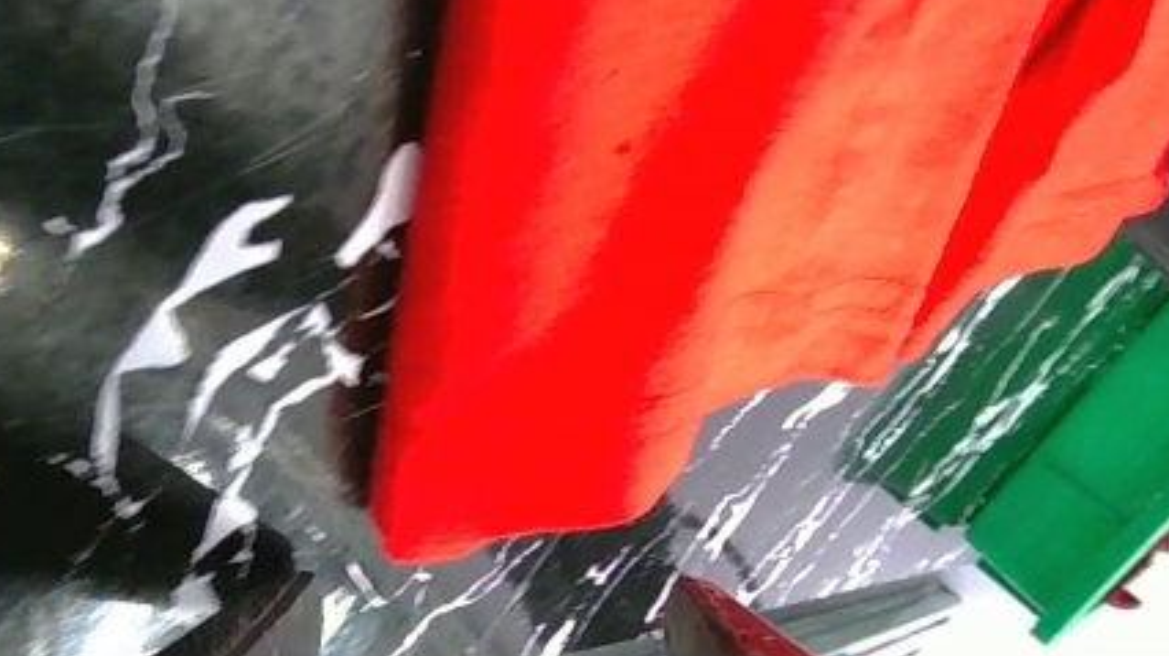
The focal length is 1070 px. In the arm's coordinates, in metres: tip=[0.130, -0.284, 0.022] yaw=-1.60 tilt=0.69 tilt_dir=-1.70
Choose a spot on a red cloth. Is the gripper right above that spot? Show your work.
Red cloth: pixel (799, 69)
Going straight down, the gripper lands at: (441, 565)
Offset right in the image ≈ 0.055 m
Offset up in the image ≈ 0.058 m
Image right, in the arm's axes = (cos(yaw), sin(yaw)) = (cos(-1.60), sin(-1.60)) = (-0.029, -1.000)
Image up, in the arm's axes = (-sin(yaw), cos(yaw)) = (1.000, -0.029)
Move = offset right · image right + offset up · image up = 0.055 · (-0.029, -1.000) + 0.058 · (1.000, -0.029) = (0.056, -0.057) m
New position = tip + move = (0.130, -0.284) + (0.056, -0.057) = (0.186, -0.341) m
Length of the move = √(0.056² + (-0.057)²) = 0.080 m
Lined up (within 0.02 m)? 0.080 ≥ 0.02, so no
